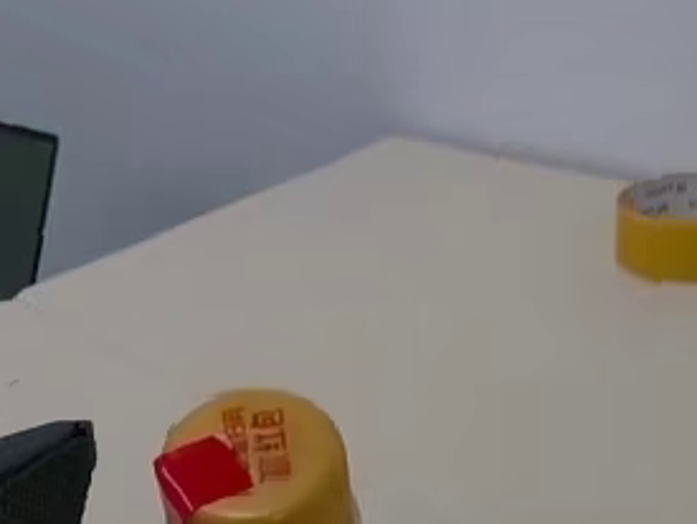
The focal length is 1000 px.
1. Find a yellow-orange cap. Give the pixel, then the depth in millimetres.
(257, 484), 151mm
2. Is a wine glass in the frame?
No
